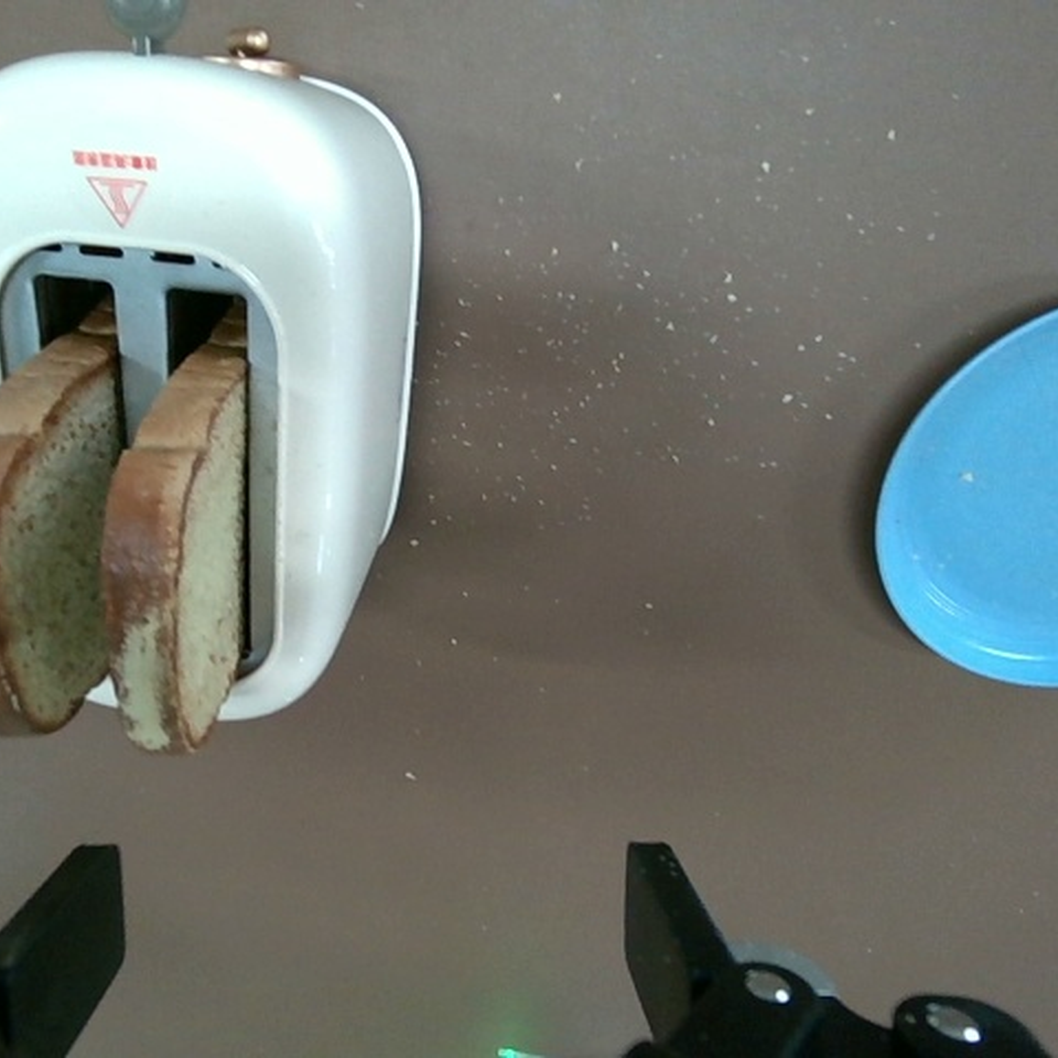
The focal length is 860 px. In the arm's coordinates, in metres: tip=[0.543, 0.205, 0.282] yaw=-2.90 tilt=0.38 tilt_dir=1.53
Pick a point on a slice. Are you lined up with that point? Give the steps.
Slice: at (14, 490)
Going straight down, the gripper lands at: (472, 407)
Error right in the picture: about -0.103 m
Error up in the picture: about 0.045 m, ignoring height (the point only appears below the landing spot because of the viewpoint)
Picture right, in the arm's axes = (cos(yaw), sin(yaw)) = (cos(-2.90), sin(-2.90)) = (-0.971, -0.239)
Picture up, in the arm's axes = (-sin(yaw), cos(yaw)) = (0.239, -0.971)
Move = error right * picture right + error up * picture up = -0.103 * (-0.971, -0.239) + 0.045 * (0.239, -0.971) = (0.111, -0.019) m
Goal = tip + move = (0.543, 0.205) + (0.111, -0.019) = (0.654, 0.186) m
Distance to move = sqrt(0.111^2 + (-0.019)^2) = 0.113 m
Lined up (within 0.02 m)? 0.113 >= 0.02, so no
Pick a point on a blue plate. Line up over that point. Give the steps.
Blue plate: at (1003, 505)
Going straight down, the gripper lands at: (472, 407)
Error right in the picture: about 0.260 m
Error up in the picture: about -0.044 m
Picture right, in the arm's axes = (cos(yaw), sin(yaw)) = (cos(-2.90), sin(-2.90)) = (-0.971, -0.239)
Picture up, in the arm's axes = (-sin(yaw), cos(yaw)) = (0.239, -0.971)
Move = error right * picture right + error up * picture up = 0.260 * (-0.971, -0.239) + (-0.044) * (0.239, -0.971) = (-0.263, -0.019) m
Goal = tip + move = (0.543, 0.205) + (-0.263, -0.019) = (0.280, 0.186) m
Distance to move = sqrt((-0.263)^2 + (-0.019)^2) = 0.264 m
Already lined up (within 0.02 m)? 0.264 >= 0.02, so no
